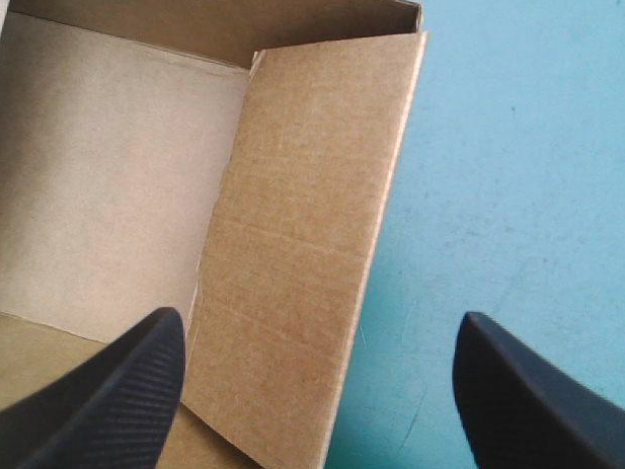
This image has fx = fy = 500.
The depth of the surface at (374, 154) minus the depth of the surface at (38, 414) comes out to 3.8 inches.
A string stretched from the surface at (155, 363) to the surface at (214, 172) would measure 8.1 inches.
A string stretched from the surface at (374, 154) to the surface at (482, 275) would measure 5.9 inches.
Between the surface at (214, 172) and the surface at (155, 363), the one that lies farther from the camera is the surface at (214, 172).
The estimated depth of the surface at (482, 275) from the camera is 11.4 inches.
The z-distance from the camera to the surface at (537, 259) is 11.4 inches.
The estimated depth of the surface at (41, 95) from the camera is 12.0 inches.
